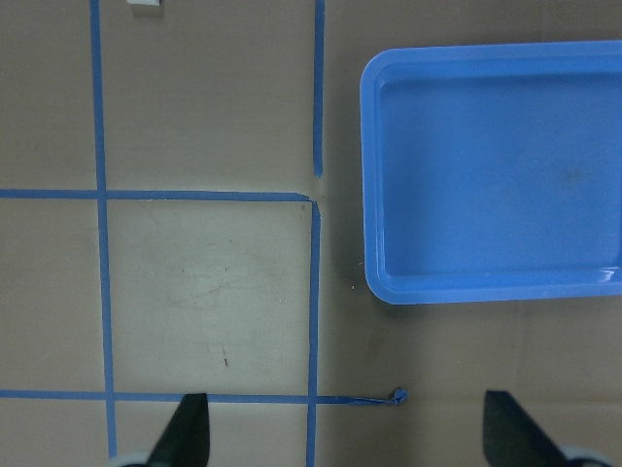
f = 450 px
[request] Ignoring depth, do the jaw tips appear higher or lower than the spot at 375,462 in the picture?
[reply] The jaw tips are higher in the picture.
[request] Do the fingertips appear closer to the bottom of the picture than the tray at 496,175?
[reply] Yes.
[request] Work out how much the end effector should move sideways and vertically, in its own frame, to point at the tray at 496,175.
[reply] Shift 18.8 centimetres right and 8.5 centimetres up.
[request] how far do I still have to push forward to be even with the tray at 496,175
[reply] It's 35.4 centimetres.
